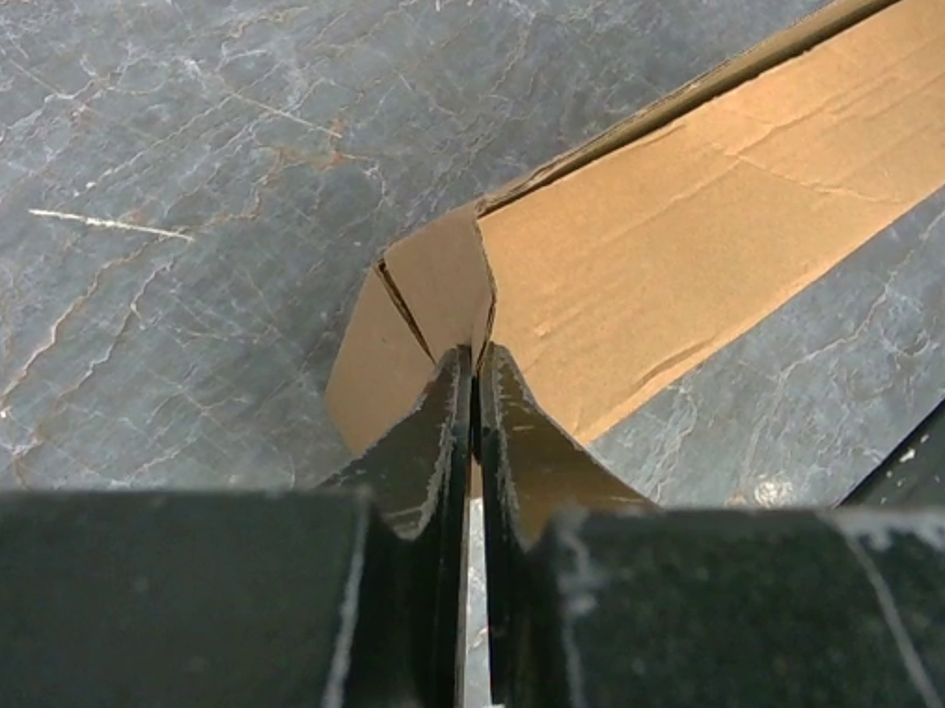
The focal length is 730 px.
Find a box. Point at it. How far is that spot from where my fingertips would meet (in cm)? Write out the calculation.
Where the fingertips would meet: at (477, 360), depth ≈ 14.9 cm
Box: at (627, 258), depth ≈ 18.5 cm
Forward = object depth - fingertip depth = 18.5 - 14.9 = 3.6 cm
Right of the fingertips ≈ 3.7 cm
Down from the fingertips ≈ -2.1 cm
Straight-line distance = √(forward² + right² + down²) = √(3.6² + 3.7² + (-2.1)²) = 5.6 cm
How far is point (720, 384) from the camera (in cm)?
39.4
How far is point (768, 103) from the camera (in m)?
0.21
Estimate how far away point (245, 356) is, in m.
0.32
